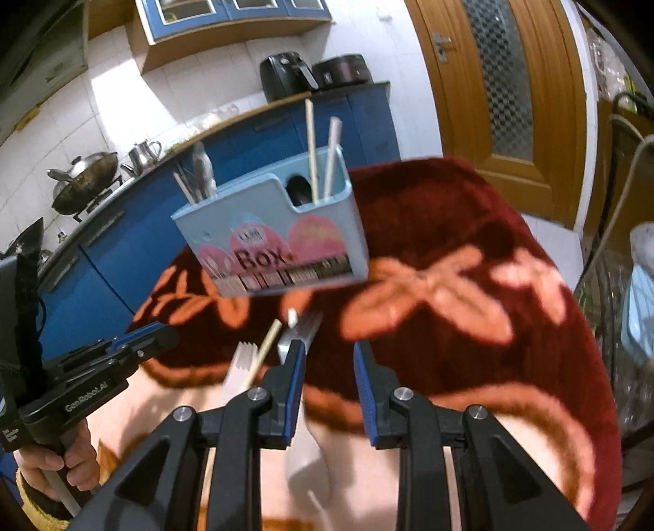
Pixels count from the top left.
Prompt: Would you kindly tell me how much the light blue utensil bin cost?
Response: Sorry, I can't tell its price.

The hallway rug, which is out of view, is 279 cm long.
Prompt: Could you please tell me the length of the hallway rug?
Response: The hallway rug is 279 cm long.

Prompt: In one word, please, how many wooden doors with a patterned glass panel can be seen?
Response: One

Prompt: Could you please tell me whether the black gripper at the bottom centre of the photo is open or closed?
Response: The gripper is open.

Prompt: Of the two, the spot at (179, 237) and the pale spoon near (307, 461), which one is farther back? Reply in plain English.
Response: The farther one is the spot at (179, 237).

